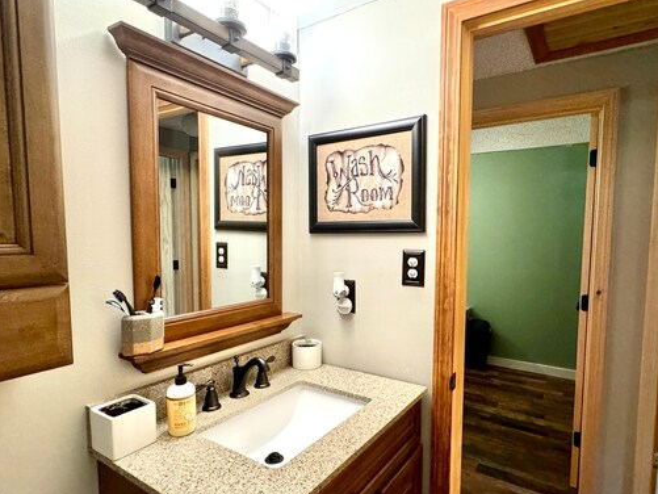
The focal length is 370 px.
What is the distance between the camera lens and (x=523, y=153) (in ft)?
12.7

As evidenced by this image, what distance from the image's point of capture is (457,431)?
1.33 meters

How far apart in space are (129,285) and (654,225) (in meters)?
2.22

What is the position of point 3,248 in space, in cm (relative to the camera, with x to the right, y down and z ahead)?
(-53, 1, 66)

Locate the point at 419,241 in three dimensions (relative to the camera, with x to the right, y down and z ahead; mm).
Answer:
(330, -18, 1326)

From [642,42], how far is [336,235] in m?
1.75

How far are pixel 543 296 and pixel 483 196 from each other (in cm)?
125

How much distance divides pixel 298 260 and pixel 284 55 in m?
0.79

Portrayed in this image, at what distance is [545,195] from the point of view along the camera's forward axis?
12.2ft

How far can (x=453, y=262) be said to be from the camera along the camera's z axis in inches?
49.2

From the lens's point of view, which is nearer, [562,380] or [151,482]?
[151,482]

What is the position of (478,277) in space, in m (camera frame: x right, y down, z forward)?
(1.73, 0.36, 4.15)

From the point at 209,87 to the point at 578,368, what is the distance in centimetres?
222

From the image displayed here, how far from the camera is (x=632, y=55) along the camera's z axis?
1.79 metres

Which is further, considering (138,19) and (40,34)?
(138,19)

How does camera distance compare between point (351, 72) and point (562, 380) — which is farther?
point (562, 380)

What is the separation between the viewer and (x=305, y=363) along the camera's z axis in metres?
1.52

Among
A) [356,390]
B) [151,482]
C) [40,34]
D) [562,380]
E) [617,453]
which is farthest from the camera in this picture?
[562,380]

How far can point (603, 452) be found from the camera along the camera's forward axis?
1.83 meters

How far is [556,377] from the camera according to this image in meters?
3.61

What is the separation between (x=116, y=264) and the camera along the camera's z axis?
3.44 feet

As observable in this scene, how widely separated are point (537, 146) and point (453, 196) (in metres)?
3.17

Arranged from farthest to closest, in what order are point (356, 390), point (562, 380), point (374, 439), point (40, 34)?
point (562, 380) > point (356, 390) > point (374, 439) > point (40, 34)
